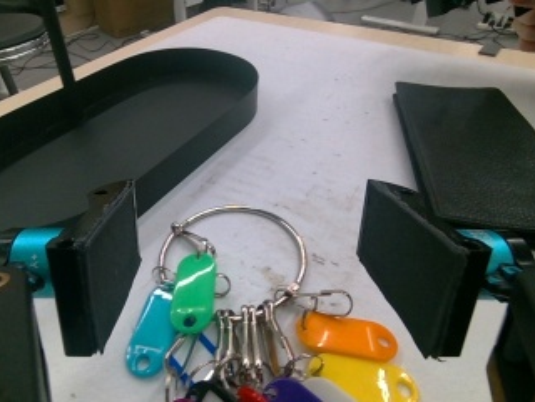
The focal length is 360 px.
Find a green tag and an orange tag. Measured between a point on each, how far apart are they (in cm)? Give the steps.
Green tag: at (194, 290), depth ≈ 18.6 cm
Orange tag: at (338, 335), depth ≈ 17.4 cm
Gap in the image plane ≈ 7.2 cm
Depth gap = 18.6 - 17.4 = 1.2 cm
Total distance = √(gap in the image plane² + depth gap²) = √(7.2² + 1.2²) = 7.3 cm
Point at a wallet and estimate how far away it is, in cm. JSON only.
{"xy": [494, 178], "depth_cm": 23.9}
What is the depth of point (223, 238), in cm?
23.2
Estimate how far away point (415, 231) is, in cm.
8.2
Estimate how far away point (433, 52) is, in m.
0.45
